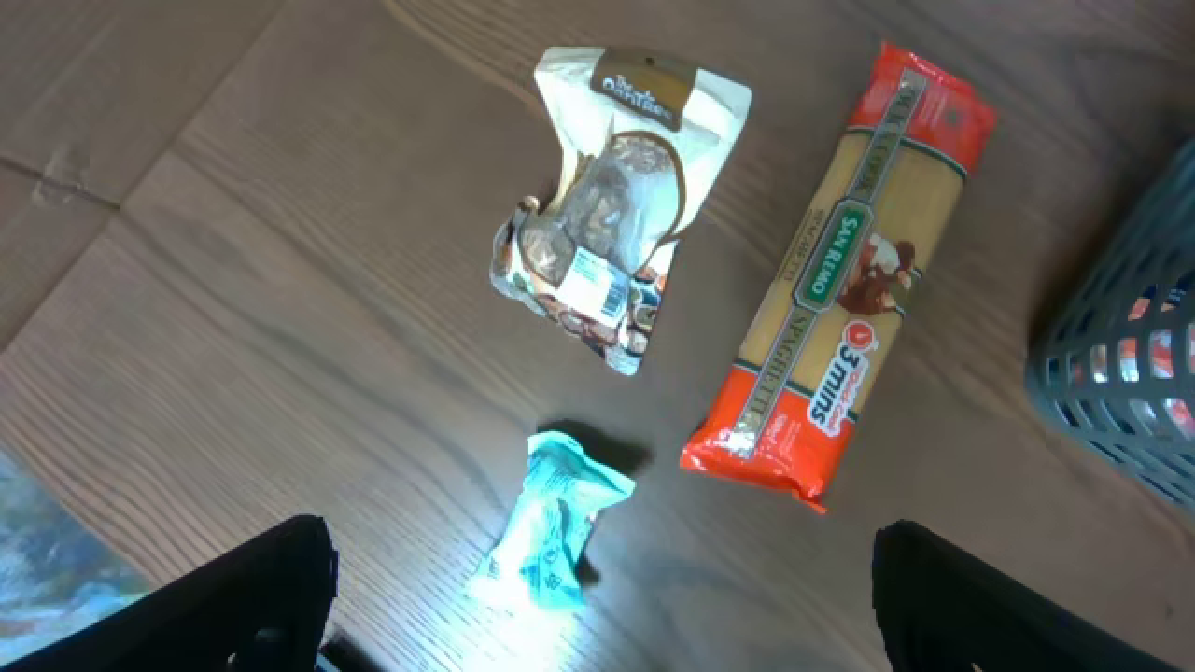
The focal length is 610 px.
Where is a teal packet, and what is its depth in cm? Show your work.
Pixel: (525, 577)
Opposite edges: (522, 607), (584, 455)
Apparent size = √((584 - 522)² + (607 - 455)²) = 164 px
Physical size ≈ 10.2 cm
Distance from the camera = focal length · physical size / apparent size = 610 · 10.2 / 164 = 37.9 cm
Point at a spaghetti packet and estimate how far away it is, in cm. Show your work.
Pixel: (770, 439)
Opposite edges: (752, 481), (936, 67)
Apparent size = √((936 - 752)² + (481 - 67)²) = 453 px
Physical size ≈ 30.4 cm
Distance from the camera = focal length · physical size / apparent size = 610 · 30.4 / 453 = 40.9 cm
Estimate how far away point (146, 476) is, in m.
0.449
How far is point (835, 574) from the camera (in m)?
0.399
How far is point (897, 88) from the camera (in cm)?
40.9
